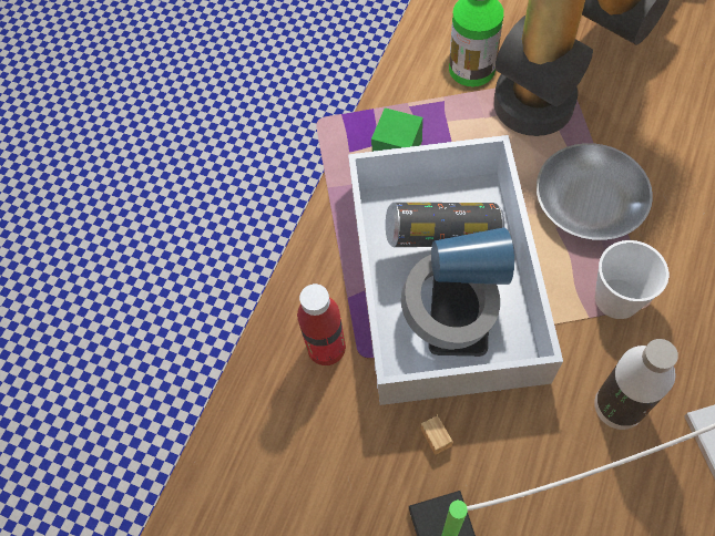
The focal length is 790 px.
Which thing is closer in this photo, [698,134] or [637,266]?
[637,266]

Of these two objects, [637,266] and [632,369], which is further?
[637,266]

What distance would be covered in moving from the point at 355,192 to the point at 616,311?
33.9 cm

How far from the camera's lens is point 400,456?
888 millimetres

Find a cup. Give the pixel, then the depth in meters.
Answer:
(629, 278), 0.956 meters

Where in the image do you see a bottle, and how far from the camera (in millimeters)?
(476,37), 1029 millimeters

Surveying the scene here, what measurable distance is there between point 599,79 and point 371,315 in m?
0.508

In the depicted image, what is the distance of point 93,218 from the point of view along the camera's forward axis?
2.049 metres

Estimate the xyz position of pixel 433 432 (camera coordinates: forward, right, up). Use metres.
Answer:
(0.876, 0.085, -0.182)

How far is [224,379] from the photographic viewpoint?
94.0 centimetres

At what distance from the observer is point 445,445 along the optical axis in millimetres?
870

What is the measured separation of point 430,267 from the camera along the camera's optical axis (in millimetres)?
917

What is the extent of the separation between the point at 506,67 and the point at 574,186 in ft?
0.584

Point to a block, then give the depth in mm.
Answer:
(436, 434), 875 mm

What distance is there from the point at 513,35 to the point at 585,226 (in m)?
0.255

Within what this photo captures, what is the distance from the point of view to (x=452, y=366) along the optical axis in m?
0.928

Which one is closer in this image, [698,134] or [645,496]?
[645,496]

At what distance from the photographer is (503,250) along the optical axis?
869 millimetres

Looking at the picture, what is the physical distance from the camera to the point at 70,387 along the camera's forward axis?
6.051 ft

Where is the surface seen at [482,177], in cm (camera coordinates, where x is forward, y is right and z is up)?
(104.3, 16.5, 11.9)
